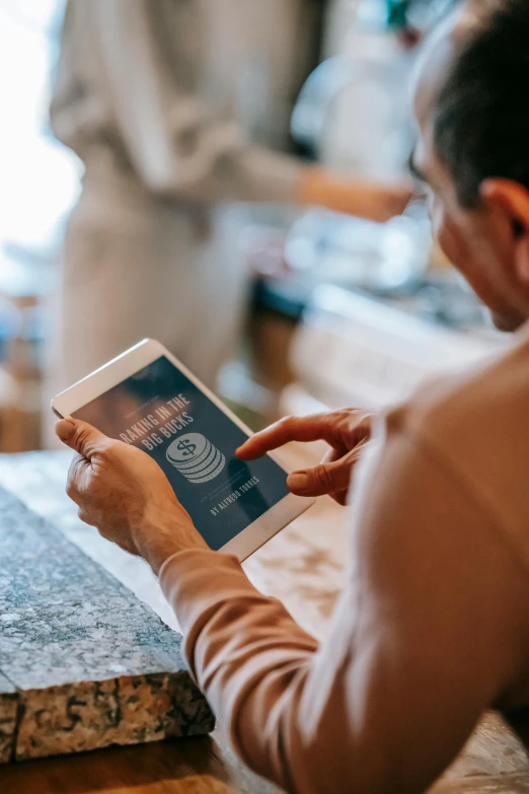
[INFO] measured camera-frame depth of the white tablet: 1074 mm
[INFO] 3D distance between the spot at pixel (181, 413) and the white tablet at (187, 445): 28 mm
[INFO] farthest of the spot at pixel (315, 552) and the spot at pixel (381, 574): the spot at pixel (315, 552)
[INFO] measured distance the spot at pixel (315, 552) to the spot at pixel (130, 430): 318 mm
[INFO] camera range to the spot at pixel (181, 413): 1087 mm
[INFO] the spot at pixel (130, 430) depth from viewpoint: 1057 mm
